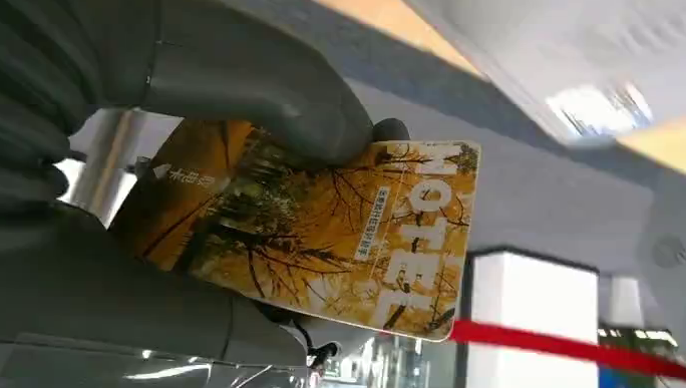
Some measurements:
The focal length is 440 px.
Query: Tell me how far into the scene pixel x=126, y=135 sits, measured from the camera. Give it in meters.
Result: 0.74 m
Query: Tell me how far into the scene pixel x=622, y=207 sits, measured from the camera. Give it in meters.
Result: 2.11 m
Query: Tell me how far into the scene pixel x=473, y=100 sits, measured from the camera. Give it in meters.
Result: 1.49 m
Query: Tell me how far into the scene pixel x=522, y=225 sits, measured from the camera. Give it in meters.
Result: 2.64 m
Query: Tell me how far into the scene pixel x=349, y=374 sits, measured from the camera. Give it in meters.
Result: 3.24 m
